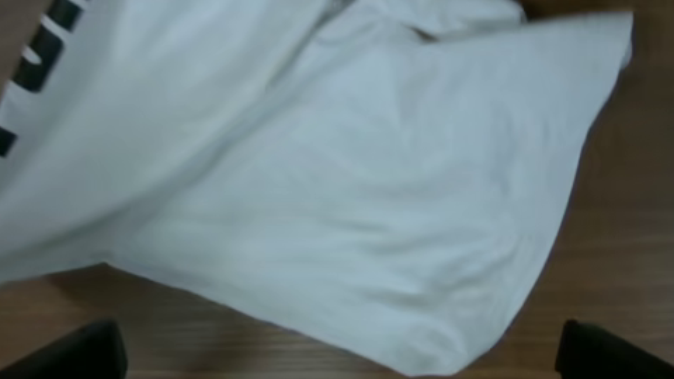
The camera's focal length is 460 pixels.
I want to know how far pixel <655, 127> is from the camera.
1) 11.7 inches
2) 5.5 inches
=> 1
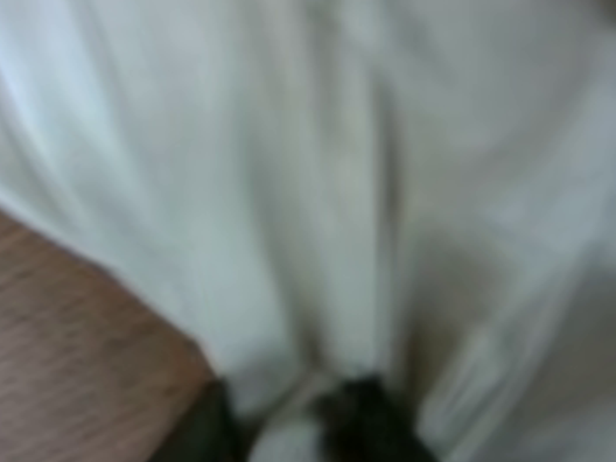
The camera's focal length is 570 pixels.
I want to know how far pixel <41, 65> is from the camera.
1) 1.1 inches
2) 2.0 inches
3) 3.6 inches
=> 3
